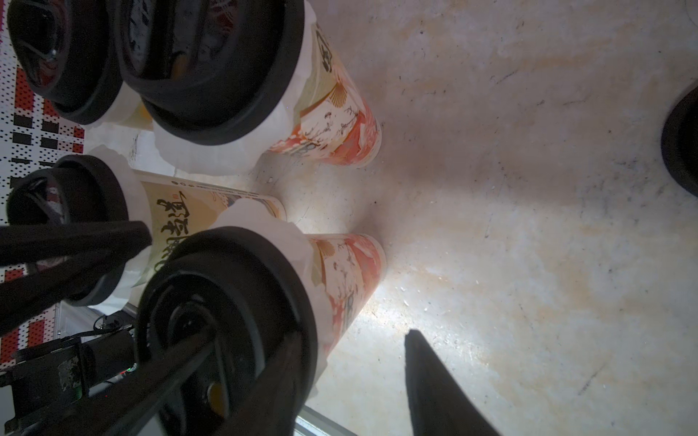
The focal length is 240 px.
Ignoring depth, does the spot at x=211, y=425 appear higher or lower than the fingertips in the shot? lower
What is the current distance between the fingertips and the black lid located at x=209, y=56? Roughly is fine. 0.11 meters
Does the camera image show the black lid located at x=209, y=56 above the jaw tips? yes
